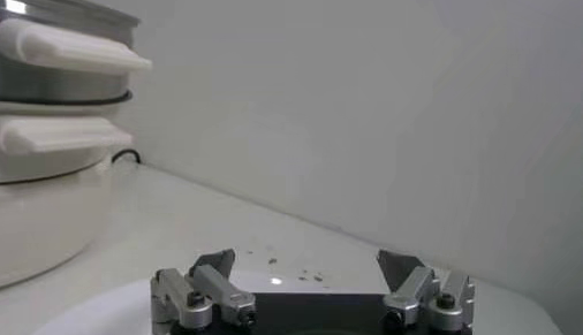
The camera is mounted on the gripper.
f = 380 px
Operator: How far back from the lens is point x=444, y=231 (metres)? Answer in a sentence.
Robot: Looking through the camera, point x=444, y=231 is about 0.512 m away.
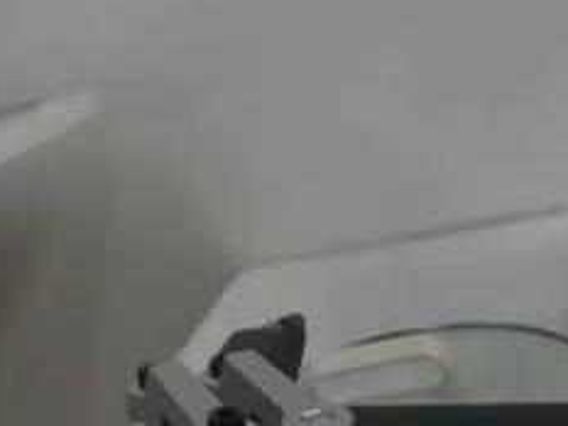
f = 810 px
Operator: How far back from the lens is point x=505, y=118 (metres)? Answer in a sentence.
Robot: Looking through the camera, point x=505, y=118 is about 0.732 m away.
